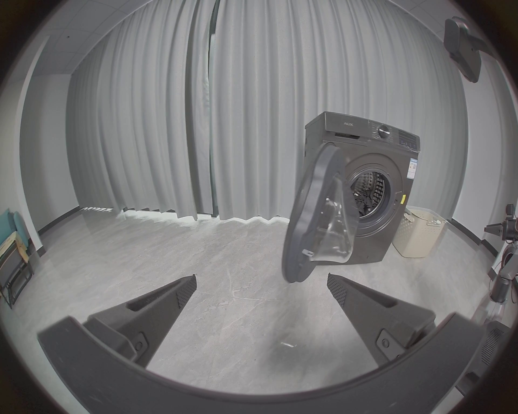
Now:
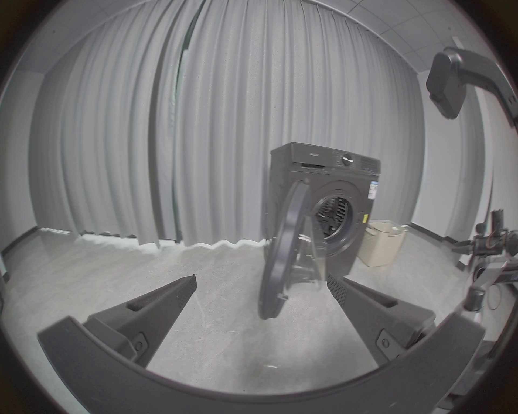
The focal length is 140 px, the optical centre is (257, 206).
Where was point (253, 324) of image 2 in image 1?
[277, 295]
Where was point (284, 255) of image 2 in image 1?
[312, 206]
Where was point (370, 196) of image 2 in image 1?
[409, 175]
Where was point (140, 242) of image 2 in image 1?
[179, 216]
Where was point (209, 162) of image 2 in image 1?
[244, 138]
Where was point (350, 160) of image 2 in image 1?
[387, 132]
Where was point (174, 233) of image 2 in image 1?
[211, 208]
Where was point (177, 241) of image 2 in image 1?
[214, 215]
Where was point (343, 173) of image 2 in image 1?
[380, 146]
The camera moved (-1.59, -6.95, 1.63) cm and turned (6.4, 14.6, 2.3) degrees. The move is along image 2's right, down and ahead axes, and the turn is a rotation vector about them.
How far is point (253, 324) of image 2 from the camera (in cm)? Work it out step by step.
Match in image 1: (277, 295)
Lens distortion: too large to triangulate
Depth ≈ 57.0 cm
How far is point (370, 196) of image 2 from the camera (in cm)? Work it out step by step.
Match in image 1: (409, 175)
Lens distortion: too large to triangulate
Depth ≈ 68.8 cm
